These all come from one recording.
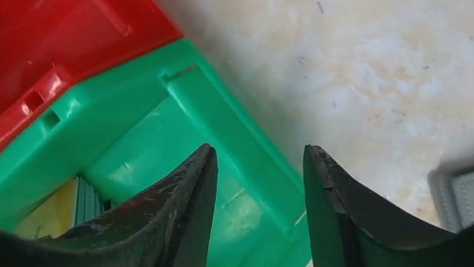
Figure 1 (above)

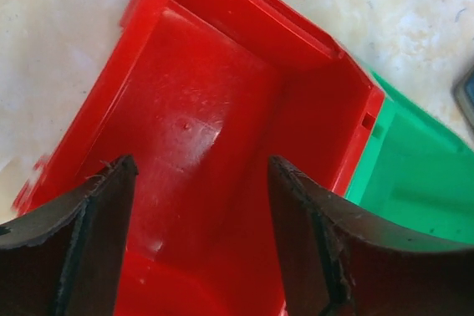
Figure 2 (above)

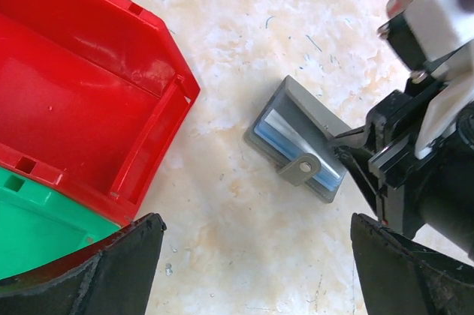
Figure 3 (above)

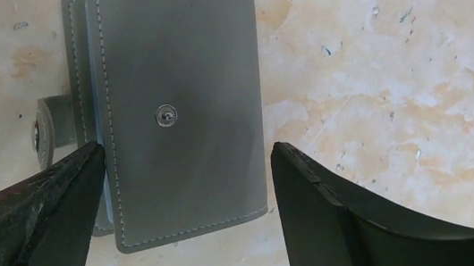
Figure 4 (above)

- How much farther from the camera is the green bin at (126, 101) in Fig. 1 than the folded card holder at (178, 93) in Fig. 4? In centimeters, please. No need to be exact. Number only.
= 4
